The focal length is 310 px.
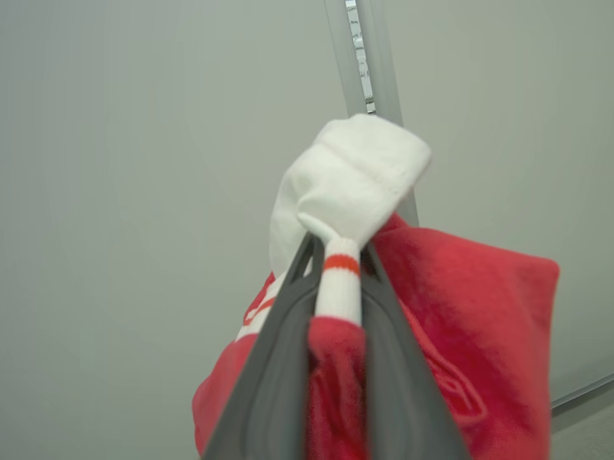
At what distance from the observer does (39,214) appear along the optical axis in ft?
1.466

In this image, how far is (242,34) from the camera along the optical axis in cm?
42.6

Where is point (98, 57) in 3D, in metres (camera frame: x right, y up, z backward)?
(-0.279, 0.231, -0.414)

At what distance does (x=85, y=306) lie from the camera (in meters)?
0.482

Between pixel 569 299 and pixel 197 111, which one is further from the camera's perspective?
pixel 569 299

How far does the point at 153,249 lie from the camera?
47.5cm

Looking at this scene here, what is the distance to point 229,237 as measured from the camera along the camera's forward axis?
0.483 meters

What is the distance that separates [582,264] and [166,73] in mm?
794

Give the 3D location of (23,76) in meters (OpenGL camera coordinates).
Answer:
(-0.375, 0.203, -0.409)

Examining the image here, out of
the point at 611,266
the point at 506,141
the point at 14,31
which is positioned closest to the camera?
the point at 14,31

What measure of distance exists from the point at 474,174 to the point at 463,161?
0.030 metres

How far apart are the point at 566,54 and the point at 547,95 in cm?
7.5

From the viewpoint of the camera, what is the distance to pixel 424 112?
1.553 ft

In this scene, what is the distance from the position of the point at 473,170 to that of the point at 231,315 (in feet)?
1.521

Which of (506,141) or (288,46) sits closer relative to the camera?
(288,46)

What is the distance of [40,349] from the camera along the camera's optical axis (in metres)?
0.488

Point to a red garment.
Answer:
(479, 331)

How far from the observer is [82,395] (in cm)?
51.2
